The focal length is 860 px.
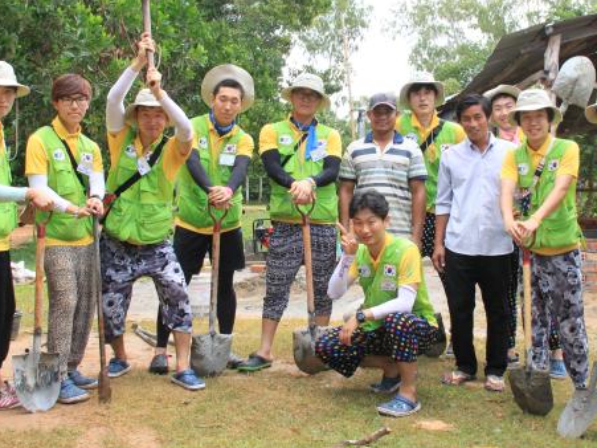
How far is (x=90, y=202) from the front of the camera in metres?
4.94

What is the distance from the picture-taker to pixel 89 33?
12.0 metres

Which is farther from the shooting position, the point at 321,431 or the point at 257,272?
the point at 257,272

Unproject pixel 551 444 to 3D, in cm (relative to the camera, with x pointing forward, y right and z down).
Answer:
(427, 128, 112)

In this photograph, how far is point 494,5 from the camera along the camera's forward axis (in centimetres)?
3473

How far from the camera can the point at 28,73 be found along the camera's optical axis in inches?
504

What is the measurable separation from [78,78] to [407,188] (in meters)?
2.21

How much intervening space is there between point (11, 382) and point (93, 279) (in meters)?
0.87

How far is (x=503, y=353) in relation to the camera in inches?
215

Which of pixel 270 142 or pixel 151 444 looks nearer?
pixel 151 444

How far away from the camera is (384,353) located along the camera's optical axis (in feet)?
16.4

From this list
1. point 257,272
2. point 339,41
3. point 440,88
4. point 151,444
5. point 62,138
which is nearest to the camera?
point 151,444

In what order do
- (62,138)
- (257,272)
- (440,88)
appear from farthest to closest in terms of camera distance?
(257,272) > (440,88) > (62,138)

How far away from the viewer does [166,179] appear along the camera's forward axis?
5464 millimetres

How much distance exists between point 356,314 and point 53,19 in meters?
8.78

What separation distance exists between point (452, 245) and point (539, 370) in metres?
1.04

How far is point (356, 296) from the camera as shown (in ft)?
36.8

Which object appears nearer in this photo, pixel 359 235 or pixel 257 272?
pixel 359 235

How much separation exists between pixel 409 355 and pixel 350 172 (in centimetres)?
161

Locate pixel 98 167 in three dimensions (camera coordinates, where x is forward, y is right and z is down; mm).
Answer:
(5204, -1158, -328)

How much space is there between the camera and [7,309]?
480 centimetres

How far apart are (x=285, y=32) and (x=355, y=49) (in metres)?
15.3

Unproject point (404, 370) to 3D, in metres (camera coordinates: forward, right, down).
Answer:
(4.91, 0.61, 0.84)
